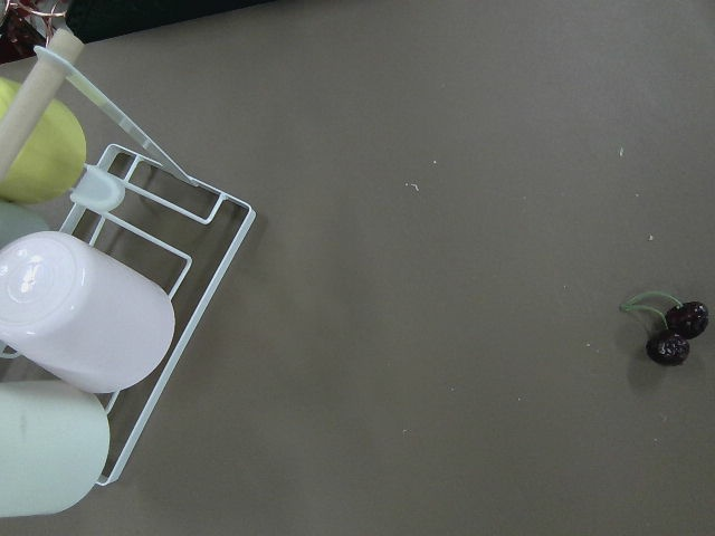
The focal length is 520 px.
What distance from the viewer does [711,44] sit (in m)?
0.425

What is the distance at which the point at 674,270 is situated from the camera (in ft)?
1.278

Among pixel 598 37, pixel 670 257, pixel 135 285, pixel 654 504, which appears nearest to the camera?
pixel 135 285

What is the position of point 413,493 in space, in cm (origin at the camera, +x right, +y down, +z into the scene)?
(3.9, 15.7, 36.6)

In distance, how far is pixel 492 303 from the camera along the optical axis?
1.281 feet

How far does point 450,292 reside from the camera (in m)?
0.393

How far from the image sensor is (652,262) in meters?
0.391

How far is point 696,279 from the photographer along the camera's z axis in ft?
1.272

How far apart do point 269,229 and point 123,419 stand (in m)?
0.178

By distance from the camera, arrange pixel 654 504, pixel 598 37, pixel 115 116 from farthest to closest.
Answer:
pixel 598 37 > pixel 654 504 > pixel 115 116

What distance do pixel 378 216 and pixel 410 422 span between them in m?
0.158

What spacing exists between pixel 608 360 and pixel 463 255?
12.9 cm

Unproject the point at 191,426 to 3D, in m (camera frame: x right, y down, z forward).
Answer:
(-0.122, 0.114, 0.382)

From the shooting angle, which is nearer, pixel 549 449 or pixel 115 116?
pixel 115 116

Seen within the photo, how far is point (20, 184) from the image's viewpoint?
30.7 cm

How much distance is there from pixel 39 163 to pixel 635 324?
413mm

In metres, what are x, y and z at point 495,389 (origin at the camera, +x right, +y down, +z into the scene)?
(0.100, 0.086, 0.378)

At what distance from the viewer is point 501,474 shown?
36.6 centimetres

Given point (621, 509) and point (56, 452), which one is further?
point (621, 509)

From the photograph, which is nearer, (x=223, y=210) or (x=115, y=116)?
(x=115, y=116)

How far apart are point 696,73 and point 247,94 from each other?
0.368m

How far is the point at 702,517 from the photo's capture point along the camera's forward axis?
0.355m

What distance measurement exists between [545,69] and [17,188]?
1.292 ft
